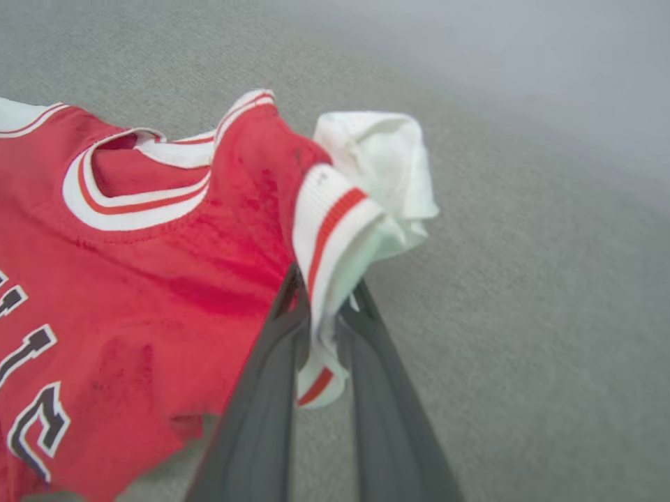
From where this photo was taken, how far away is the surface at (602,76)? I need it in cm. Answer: The surface at (602,76) sits about 35.8 centimetres away.
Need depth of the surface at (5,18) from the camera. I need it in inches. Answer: I'd say 11.9 inches.
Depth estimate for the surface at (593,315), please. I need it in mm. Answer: Roughly 221 millimetres from the viewpoint.
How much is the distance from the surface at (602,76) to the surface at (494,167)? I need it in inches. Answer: Best guess: 8.6 inches.
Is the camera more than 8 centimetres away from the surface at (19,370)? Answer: Yes
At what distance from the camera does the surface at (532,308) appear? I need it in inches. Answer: Around 8.6 inches.
